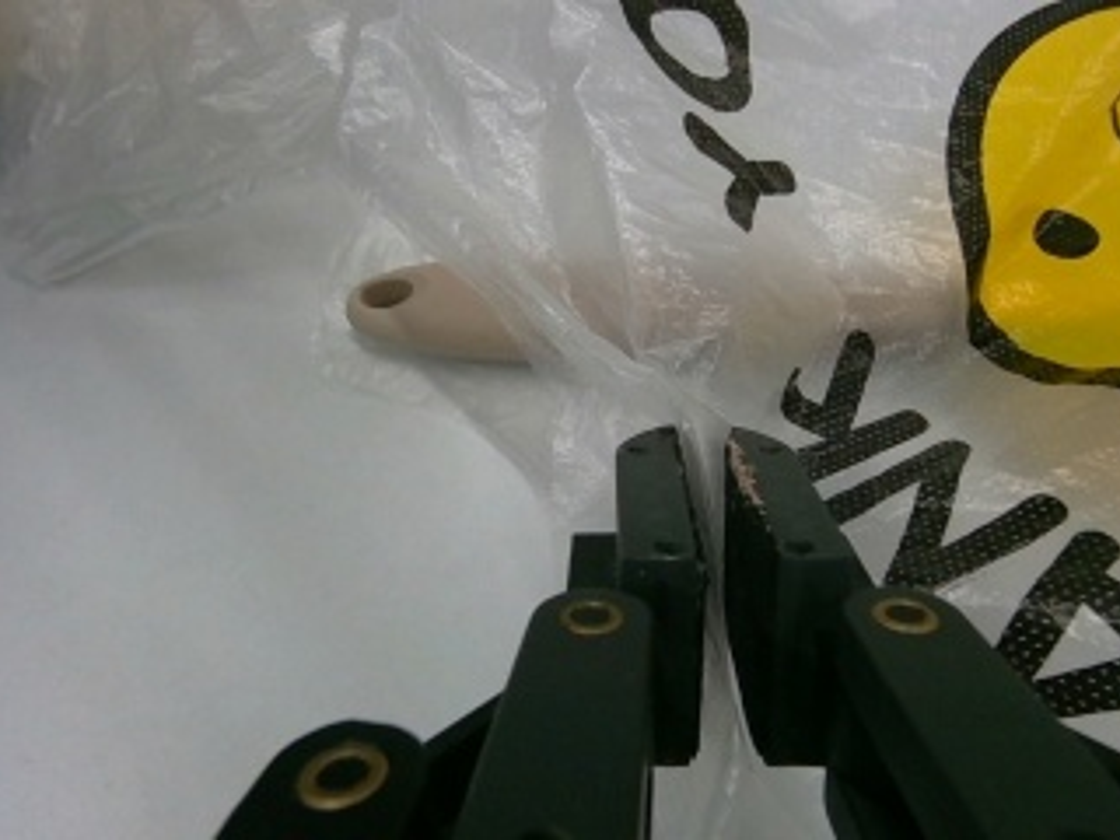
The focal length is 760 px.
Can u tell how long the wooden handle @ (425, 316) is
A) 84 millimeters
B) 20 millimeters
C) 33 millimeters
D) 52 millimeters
C
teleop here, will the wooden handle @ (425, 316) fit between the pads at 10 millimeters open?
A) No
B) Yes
A
